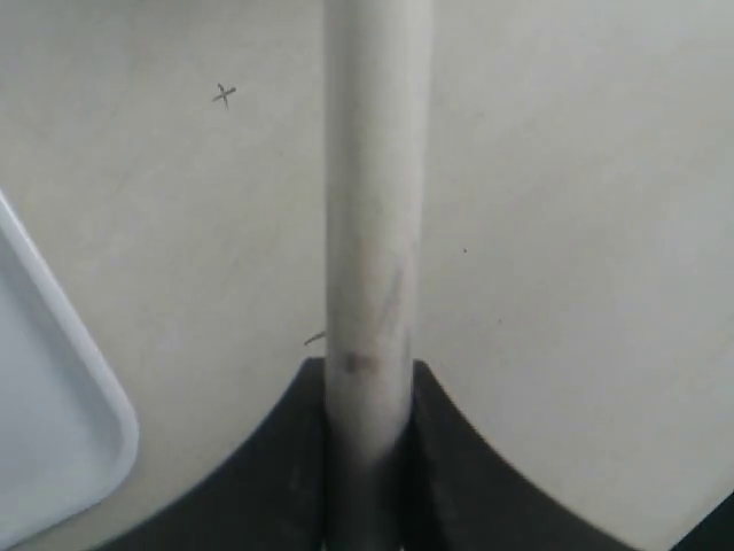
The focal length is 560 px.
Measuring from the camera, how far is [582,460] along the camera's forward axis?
0.273 meters

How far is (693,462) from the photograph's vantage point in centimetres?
28.6

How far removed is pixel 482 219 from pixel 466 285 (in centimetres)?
2.9

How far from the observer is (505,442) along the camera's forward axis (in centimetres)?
26.3

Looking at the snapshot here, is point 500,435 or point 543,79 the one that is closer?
point 543,79

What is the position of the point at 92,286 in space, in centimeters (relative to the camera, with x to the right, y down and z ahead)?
(-10.4, 1.4, 21.7)

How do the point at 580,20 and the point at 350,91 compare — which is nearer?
the point at 350,91

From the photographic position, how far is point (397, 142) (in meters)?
0.073

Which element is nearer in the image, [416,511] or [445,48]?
[416,511]

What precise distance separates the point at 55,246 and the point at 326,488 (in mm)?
167

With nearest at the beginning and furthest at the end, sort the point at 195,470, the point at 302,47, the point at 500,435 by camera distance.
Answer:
the point at 302,47, the point at 195,470, the point at 500,435

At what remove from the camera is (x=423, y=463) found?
81 mm

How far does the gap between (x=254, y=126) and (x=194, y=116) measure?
22 mm

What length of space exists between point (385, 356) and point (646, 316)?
22.4 centimetres

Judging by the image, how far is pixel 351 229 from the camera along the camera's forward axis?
7.6 cm

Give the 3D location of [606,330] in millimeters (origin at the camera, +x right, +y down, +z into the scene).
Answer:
(111, 37, 263)

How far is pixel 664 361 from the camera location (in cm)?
27.2

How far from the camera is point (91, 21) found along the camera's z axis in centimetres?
20.2

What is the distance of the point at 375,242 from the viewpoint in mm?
76

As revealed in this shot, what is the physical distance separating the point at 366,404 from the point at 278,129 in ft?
0.514

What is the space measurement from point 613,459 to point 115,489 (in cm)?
22.7

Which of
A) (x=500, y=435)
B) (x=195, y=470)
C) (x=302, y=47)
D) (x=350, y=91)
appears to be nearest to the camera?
(x=350, y=91)

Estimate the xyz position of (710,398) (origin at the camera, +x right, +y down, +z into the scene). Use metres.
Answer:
(0.170, 0.073, 0.281)
